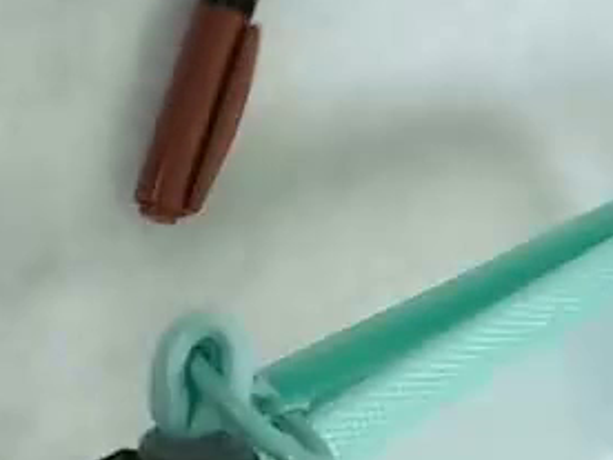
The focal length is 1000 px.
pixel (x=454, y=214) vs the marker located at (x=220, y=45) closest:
the marker located at (x=220, y=45)
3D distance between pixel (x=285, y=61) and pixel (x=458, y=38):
4 cm
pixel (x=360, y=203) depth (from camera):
22 cm
